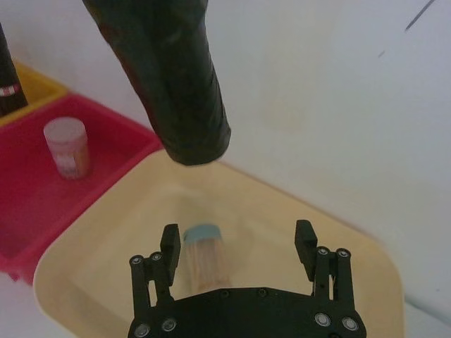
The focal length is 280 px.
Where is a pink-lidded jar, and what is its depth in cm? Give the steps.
Pixel: (65, 133)
Edge pixels: (60, 117), (80, 177)
Size in the image = √((80 − 60)² + (177 − 117)²) = 63 px
Real size ≈ 8.9 cm
Depth = focal length × real size ÷ size in the image = 280 × 8.9 ÷ 63 = 39.6 cm
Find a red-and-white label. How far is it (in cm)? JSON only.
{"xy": [16, 87], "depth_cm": 41.2}
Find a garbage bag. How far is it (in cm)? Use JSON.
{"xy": [156, 36], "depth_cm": 11.2}
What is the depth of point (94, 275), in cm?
32.6
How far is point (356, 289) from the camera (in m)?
0.370
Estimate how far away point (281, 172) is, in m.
0.366
